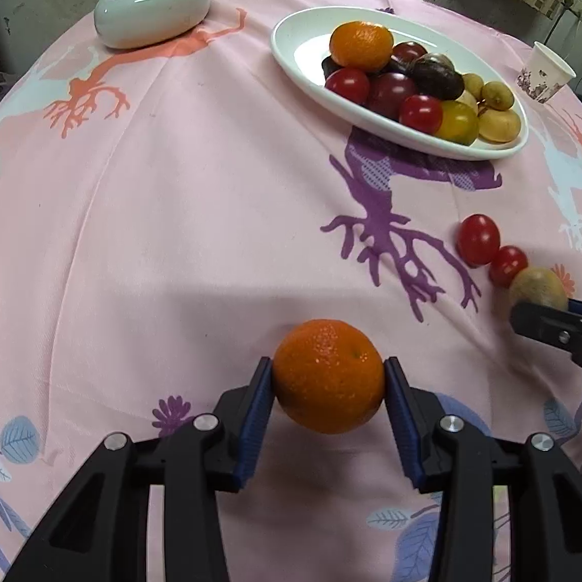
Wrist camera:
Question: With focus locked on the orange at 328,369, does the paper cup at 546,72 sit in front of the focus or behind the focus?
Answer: behind the focus

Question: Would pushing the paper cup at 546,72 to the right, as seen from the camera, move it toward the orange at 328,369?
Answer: no

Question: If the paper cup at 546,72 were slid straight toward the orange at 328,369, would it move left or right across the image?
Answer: left

